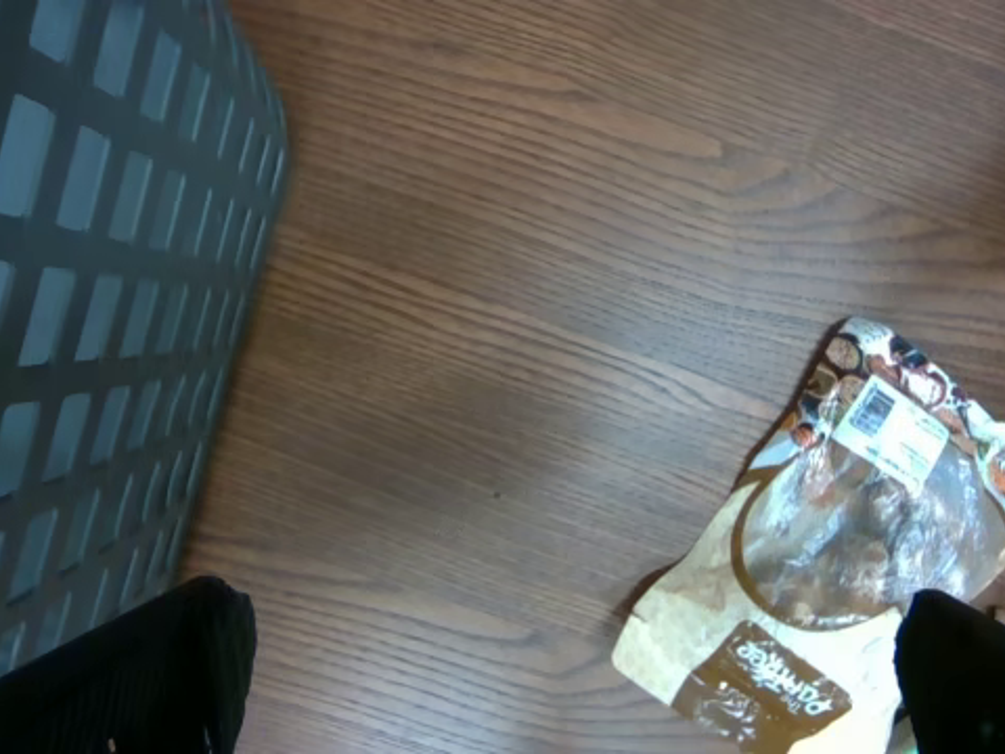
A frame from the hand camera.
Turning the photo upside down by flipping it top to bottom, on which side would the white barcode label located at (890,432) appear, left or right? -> right
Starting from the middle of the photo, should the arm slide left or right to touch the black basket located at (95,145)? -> left
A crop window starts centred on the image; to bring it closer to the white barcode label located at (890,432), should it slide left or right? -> right
